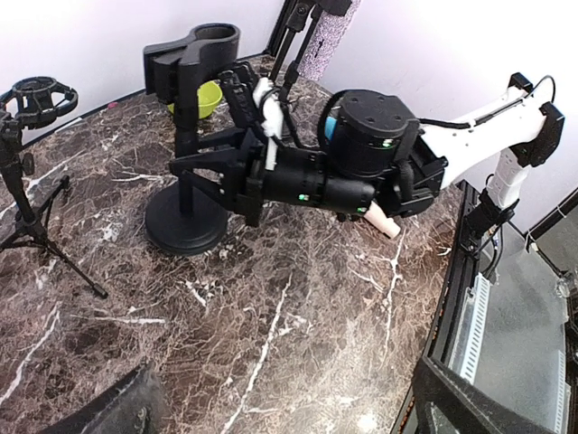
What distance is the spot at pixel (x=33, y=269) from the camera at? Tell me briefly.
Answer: Approximately 0.299 meters.
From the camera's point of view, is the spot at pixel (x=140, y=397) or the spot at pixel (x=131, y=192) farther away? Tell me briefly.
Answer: Looks like the spot at pixel (x=131, y=192).
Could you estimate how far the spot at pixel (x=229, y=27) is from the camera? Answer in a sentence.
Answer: It's about 0.246 meters away.
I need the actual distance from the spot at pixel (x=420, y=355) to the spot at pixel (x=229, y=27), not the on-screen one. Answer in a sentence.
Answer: The distance is about 0.495 meters.
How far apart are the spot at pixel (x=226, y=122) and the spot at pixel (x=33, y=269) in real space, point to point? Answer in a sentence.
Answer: It comes to 0.433 meters.
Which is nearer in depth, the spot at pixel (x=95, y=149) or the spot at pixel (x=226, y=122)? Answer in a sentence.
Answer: It's the spot at pixel (x=95, y=149).
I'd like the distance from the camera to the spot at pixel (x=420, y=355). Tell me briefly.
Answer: About 0.413 meters from the camera.
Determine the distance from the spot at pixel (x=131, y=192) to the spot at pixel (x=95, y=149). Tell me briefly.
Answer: ~0.115 meters
